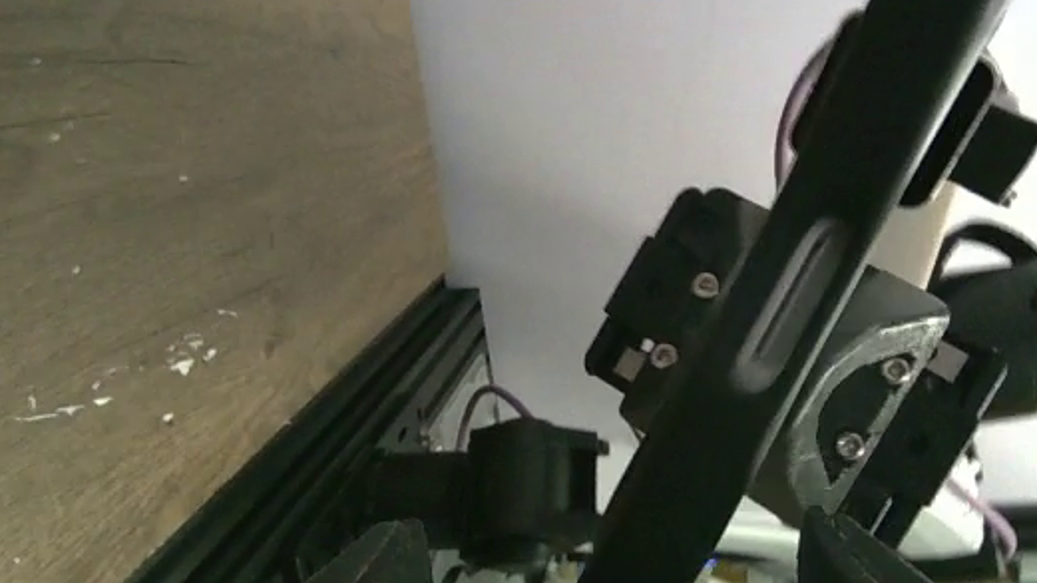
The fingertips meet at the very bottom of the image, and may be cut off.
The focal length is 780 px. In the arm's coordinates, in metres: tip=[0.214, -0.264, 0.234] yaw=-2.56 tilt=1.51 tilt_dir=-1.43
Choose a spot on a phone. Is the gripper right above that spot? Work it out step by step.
Phone: at (803, 295)
Going straight down, the gripper lands: left of the picture
Error right in the picture ≈ -0.027 m, after correcting for the viewing angle (in raw pixels, the point is right of the landing spot)
Error up in the picture ≈ 0.017 m
Picture right, in the arm's axes = (cos(yaw), sin(yaw)) = (cos(-2.56), sin(-2.56)) = (-0.836, -0.549)
Picture up, in the arm's axes = (-sin(yaw), cos(yaw)) = (0.549, -0.836)
Move = error right * picture right + error up * picture up = -0.027 * (-0.836, -0.549) + 0.017 * (0.549, -0.836) = (0.032, 0.001) m
New position = tip + move = (0.214, -0.264) + (0.032, 0.001) = (0.246, -0.263) m
Distance to move = sqrt(0.032^2 + 0.001^2) = 0.032 m
Lined up (within 0.02 m)? 0.032 >= 0.02, so no
